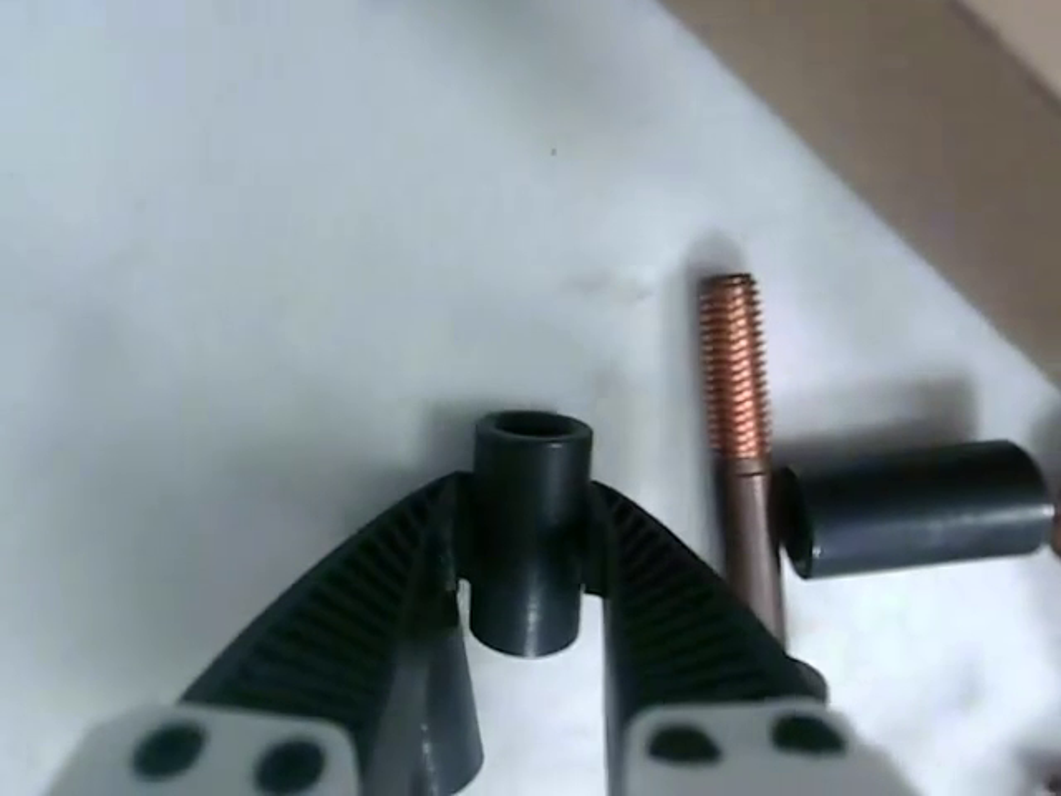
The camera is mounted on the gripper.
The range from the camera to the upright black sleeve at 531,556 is 11 cm.
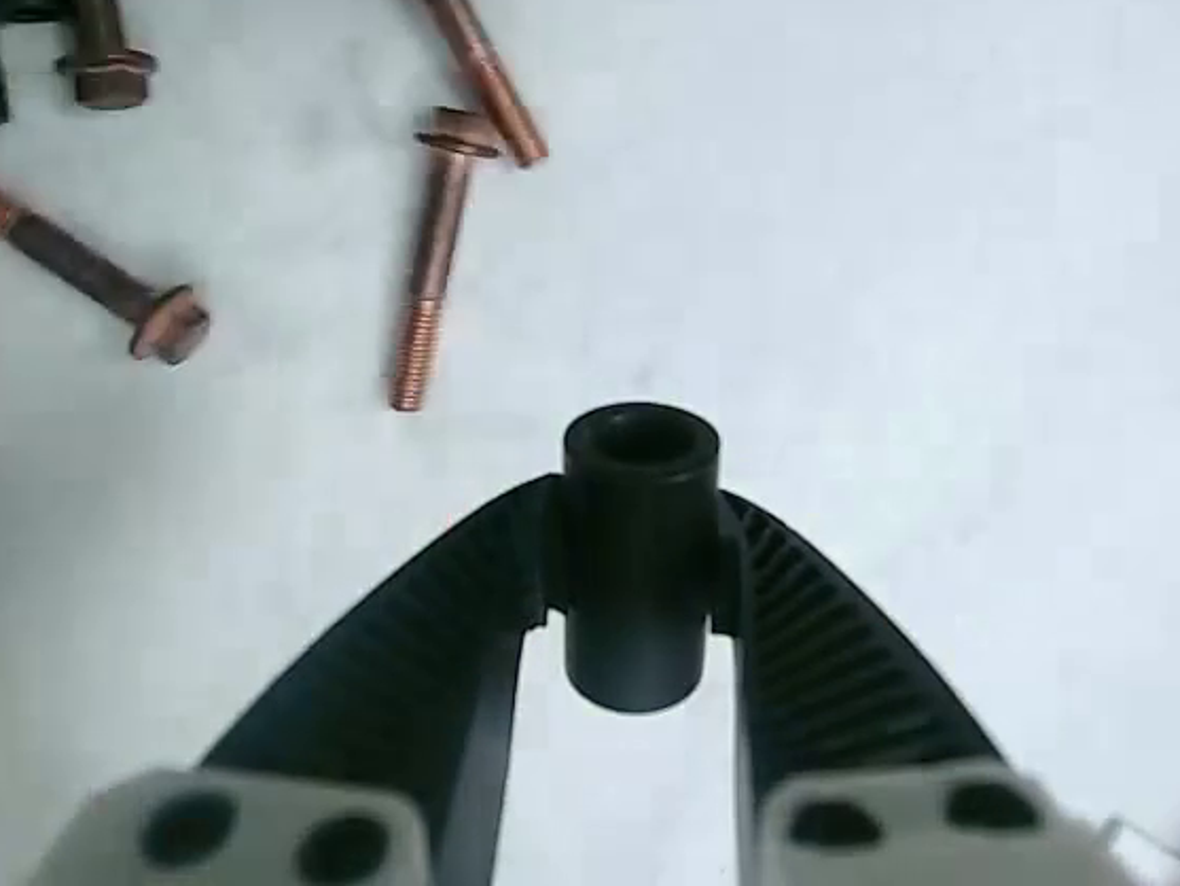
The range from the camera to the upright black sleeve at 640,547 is 12 cm.
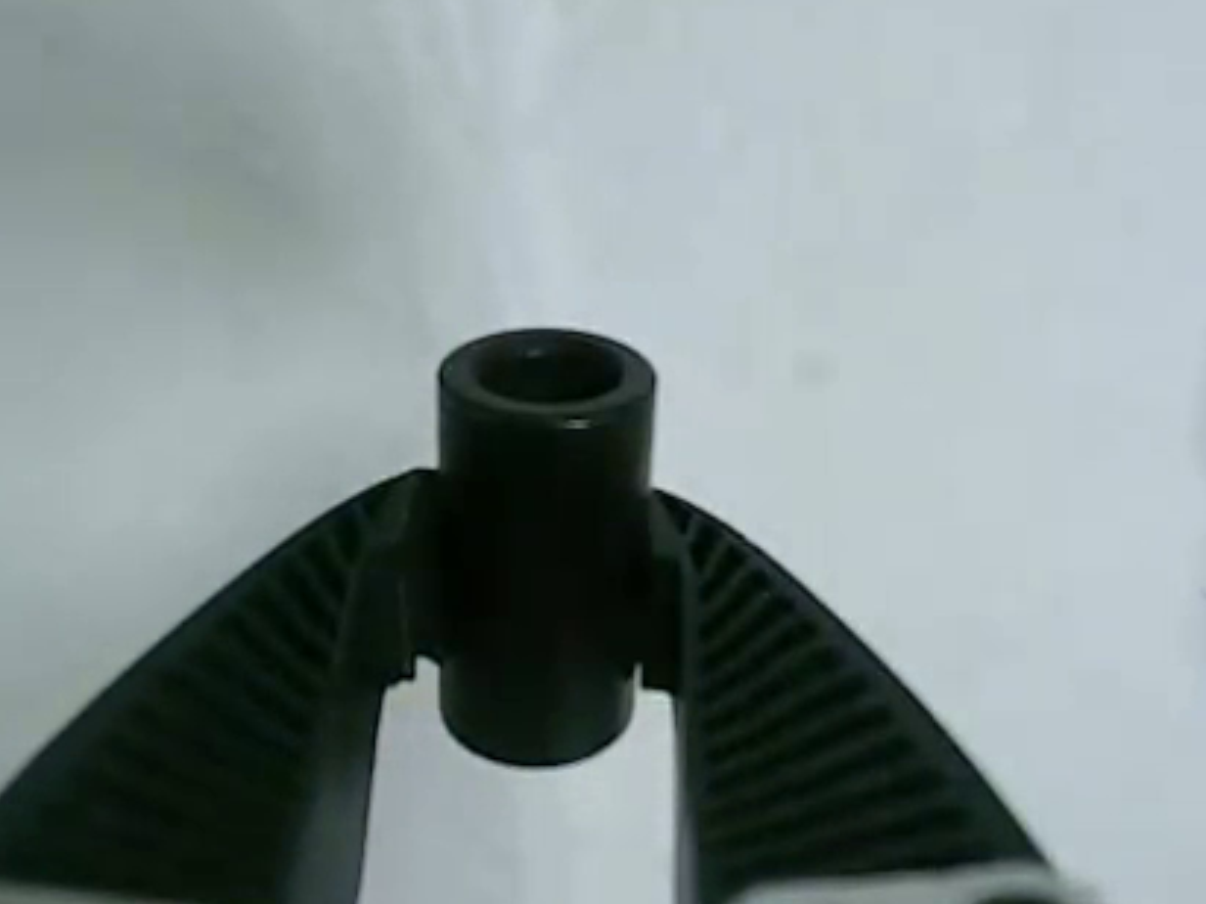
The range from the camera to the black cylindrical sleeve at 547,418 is 12 cm.
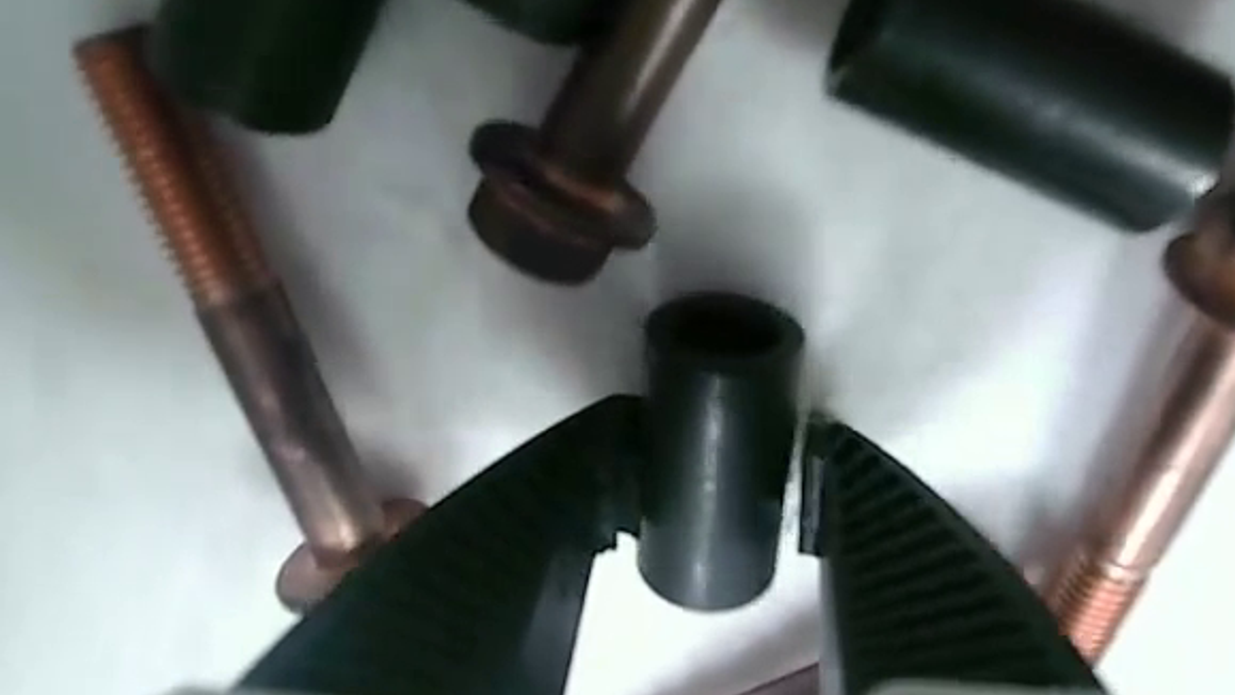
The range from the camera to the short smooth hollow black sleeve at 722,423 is 12 cm.
